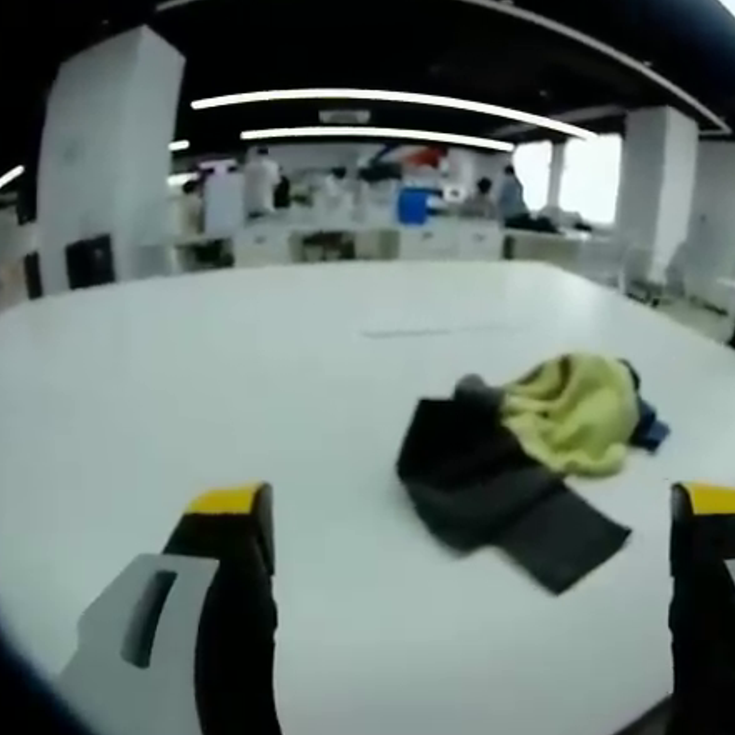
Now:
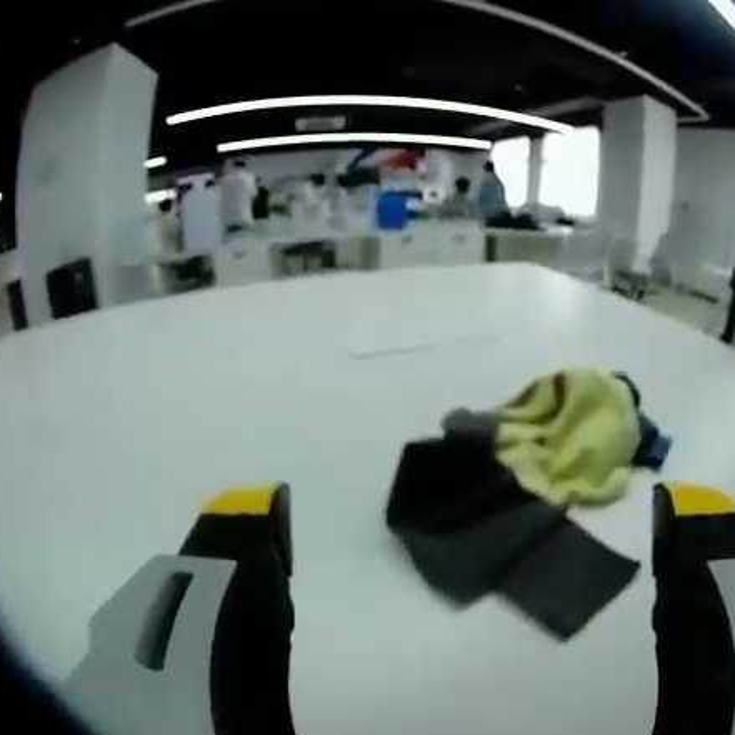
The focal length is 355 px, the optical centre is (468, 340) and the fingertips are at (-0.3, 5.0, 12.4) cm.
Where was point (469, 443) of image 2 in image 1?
[477, 405]
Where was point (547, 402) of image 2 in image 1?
[553, 381]
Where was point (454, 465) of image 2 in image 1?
[462, 425]
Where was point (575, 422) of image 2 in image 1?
[578, 399]
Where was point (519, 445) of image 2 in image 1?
[524, 415]
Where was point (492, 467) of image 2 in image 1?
[497, 431]
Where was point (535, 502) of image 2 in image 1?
[536, 467]
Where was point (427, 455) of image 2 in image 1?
[438, 412]
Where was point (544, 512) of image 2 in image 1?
[543, 477]
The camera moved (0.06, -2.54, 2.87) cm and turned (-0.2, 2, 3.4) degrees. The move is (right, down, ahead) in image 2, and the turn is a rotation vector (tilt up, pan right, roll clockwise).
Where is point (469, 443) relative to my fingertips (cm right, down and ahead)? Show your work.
Same point in image 1: (477, 405)
Lens distortion: small
With the camera's turn undone = (477, 405) rotated by (0.2, -2, -3.4) degrees = (468, 403)
Disparity in y = 403 - 443 = -40 px
Pixels from centre = 403 - 340 = 63 px
Depth = (focal length * move down - pixels from centre * move ahead) / disparity = (355 * (-2.54) - 63 * 2.87) / (-40) = (-901.7 - 180.81) / (-40) = -1082.51 / (-40) = 27.1 cm
Right of the camera ~ 0.1 cm
Down from the camera ~ 8.1 cm
From the fingertips = (right, down, depth) - fingertips = (0.1, 8.1, 27.1) - (-0.3, 5.0, 12.4) = (0.4, 3.1, 14.7) cm
Between the fingers? no
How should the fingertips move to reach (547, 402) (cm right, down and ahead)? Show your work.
Same point in image 1: (553, 381)
Lens distortion: small
With the camera's turn undone = (553, 381) rotated by (0.2, -2, -3.4) degrees = (542, 375)
Disparity in y = 375 - 402 = -27 px
Pixels from centre = 375 - 340 = 35 px
Depth = (focal length * move down - pixels from centre * move ahead) / disparity = (355 * (-2.54) - 35 * 2.87) / (-27) = (-901.7 - 100.45) / (-27) = -1002.15 / (-27) = 37.1 cm
Right of the camera ~ 8.5 cm
Down from the camera ~ 6.7 cm
From the fingertips = (right, down, depth) - fingertips = (8.5, 6.7, 37.1) - (-0.3, 5.0, 12.4) = (8.8, 1.7, 24.7) cm
Between the fingers? no
